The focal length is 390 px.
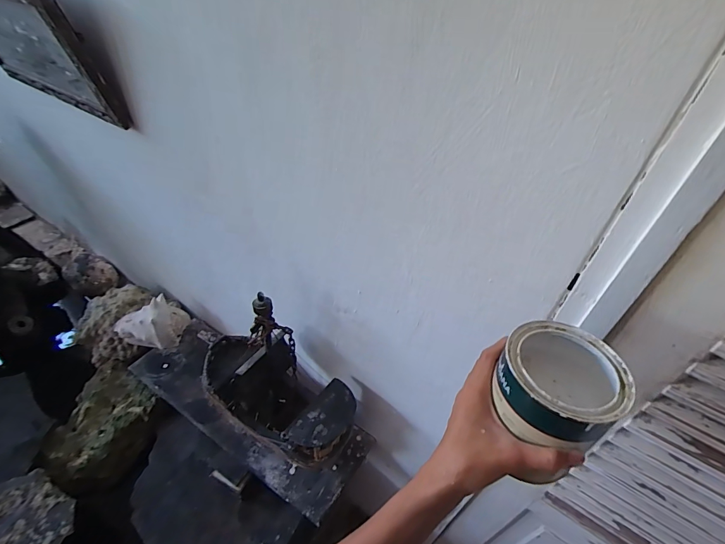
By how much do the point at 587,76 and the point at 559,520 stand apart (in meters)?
0.830

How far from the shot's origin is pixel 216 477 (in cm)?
101.4

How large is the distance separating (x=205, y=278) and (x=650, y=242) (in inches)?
45.24

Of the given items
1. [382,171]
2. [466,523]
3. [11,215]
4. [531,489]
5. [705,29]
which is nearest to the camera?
[705,29]

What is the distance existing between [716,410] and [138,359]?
53.64 inches

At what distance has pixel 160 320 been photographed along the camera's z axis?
1144 millimetres

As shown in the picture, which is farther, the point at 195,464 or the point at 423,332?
the point at 195,464

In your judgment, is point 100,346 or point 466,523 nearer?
point 466,523

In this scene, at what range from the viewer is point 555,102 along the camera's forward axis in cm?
39.0

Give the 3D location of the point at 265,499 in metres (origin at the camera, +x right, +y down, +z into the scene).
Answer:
(-0.254, 0.595, 1.007)

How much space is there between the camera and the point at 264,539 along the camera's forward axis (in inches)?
37.26

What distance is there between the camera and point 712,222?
371mm

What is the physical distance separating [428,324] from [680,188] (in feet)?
1.326

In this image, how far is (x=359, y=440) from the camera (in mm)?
1038

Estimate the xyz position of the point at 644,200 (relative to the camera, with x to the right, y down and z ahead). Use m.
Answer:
(0.285, -0.073, 0.390)

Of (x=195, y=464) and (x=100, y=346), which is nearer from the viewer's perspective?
(x=195, y=464)

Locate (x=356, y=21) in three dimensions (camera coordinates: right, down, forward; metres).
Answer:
(-0.007, -0.301, 0.463)

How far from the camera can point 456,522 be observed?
3.376ft

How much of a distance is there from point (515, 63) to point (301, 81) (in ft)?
1.017

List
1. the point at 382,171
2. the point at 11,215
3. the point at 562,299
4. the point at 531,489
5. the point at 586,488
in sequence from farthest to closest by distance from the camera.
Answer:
the point at 11,215
the point at 531,489
the point at 586,488
the point at 382,171
the point at 562,299

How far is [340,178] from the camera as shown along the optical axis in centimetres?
62.6

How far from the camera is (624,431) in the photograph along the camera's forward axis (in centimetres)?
56.0

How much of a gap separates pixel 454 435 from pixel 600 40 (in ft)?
1.272
